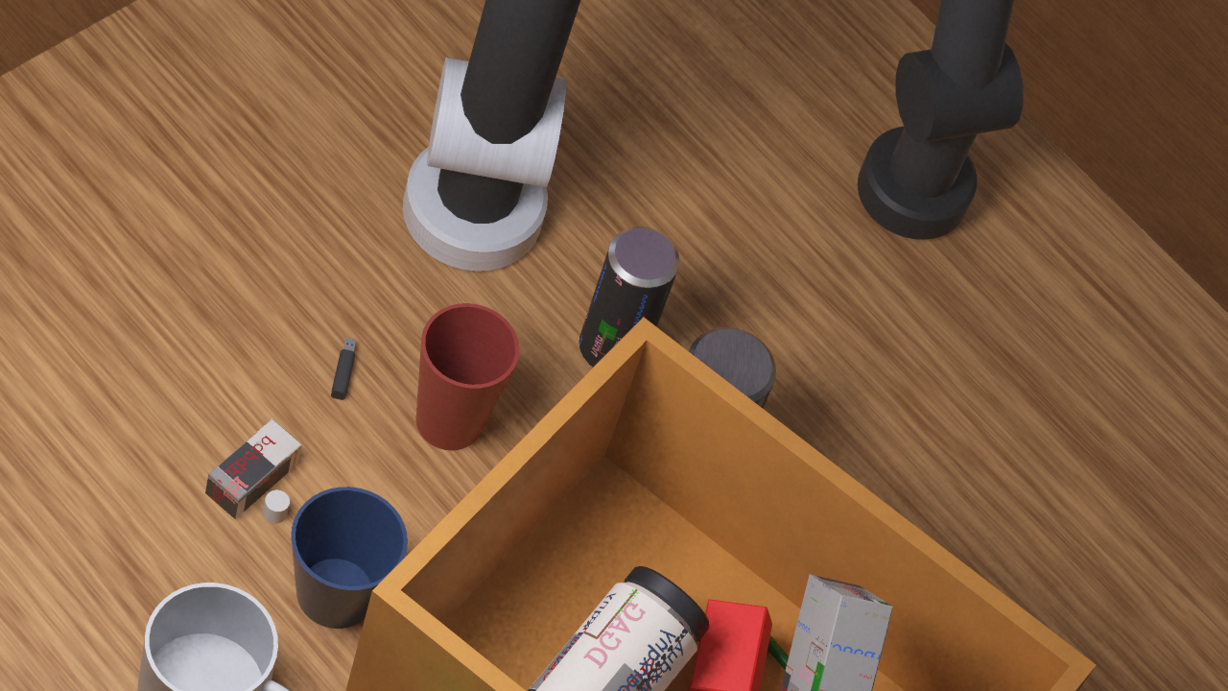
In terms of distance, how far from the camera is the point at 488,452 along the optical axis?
2529 millimetres

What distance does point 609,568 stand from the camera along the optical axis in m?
2.493

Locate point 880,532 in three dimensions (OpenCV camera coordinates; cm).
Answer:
(18.6, 13.0, 237.1)

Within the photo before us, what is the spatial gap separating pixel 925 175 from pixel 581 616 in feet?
1.525

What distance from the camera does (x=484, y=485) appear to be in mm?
2317

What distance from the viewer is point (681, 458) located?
8.120 ft

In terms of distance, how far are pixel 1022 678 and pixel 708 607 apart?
0.760 ft

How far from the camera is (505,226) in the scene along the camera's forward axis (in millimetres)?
2596

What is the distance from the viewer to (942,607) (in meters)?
2.381

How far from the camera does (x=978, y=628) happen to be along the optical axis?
2.370 meters

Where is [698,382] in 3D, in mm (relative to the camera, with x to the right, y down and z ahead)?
(60, 26, 2395)

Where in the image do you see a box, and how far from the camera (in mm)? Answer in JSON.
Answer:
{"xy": [253, 468], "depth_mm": 2451}

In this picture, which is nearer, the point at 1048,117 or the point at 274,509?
the point at 274,509

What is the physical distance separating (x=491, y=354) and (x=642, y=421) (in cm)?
12.2

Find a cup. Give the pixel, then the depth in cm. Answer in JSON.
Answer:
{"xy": [462, 372], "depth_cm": 252.4}

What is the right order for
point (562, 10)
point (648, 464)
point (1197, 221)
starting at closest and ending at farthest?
point (562, 10) → point (648, 464) → point (1197, 221)

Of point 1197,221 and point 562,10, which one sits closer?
point 562,10

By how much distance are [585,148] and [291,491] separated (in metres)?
0.398

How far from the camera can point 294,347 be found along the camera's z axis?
2.546m
